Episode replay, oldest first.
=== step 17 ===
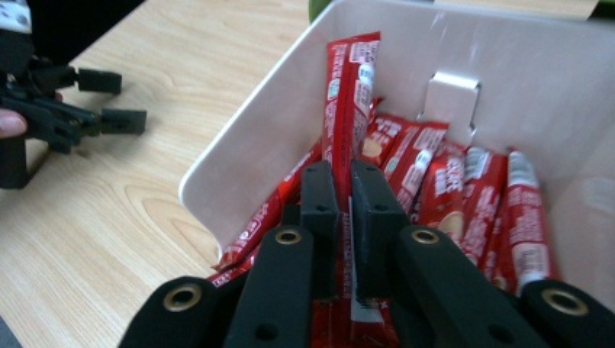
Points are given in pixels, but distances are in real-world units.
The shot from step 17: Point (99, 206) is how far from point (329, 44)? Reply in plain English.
Just about 9.7 inches.
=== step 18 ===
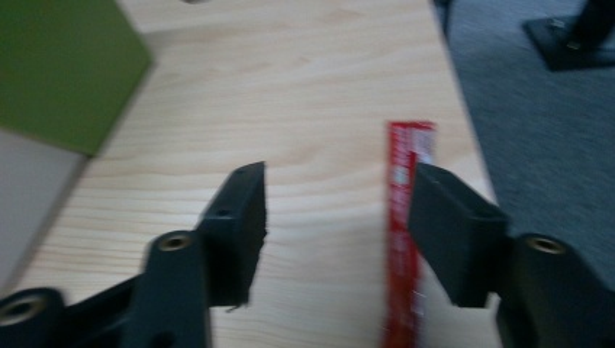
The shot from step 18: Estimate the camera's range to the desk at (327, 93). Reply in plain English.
Its depth is about 9.0 inches.
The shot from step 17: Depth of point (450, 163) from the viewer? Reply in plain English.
6.5 inches.
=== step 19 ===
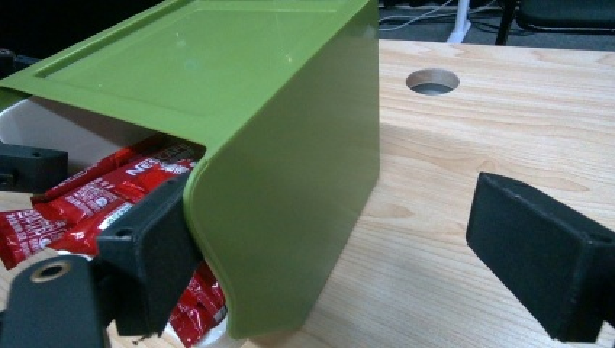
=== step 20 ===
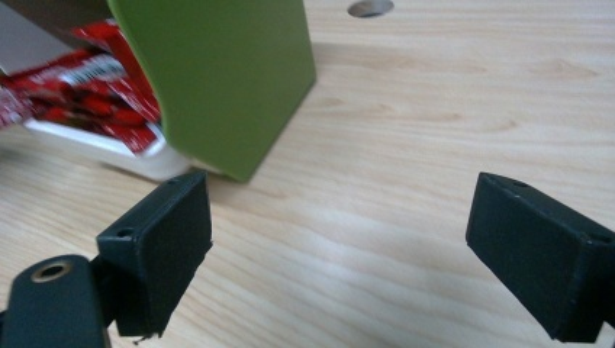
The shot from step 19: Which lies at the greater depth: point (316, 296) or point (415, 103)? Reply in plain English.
The more distant is point (415, 103).
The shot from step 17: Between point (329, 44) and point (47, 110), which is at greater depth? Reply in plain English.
My answer is point (47, 110).
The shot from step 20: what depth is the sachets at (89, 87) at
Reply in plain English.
Estimated at 6.6 inches.
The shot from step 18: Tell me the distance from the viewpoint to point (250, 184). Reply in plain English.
It's 3.4 inches away.
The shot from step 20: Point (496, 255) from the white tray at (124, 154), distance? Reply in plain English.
Straight line: 6.1 inches.
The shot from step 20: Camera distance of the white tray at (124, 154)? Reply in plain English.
Roughly 5.9 inches.
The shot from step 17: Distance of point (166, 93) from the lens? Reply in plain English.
Roughly 13.7 inches.
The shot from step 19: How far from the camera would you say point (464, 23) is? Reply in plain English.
63.9 inches.
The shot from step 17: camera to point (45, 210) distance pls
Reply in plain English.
Depth: 11.3 inches.
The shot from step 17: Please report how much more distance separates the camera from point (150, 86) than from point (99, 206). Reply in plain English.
3.4 inches, approximately.
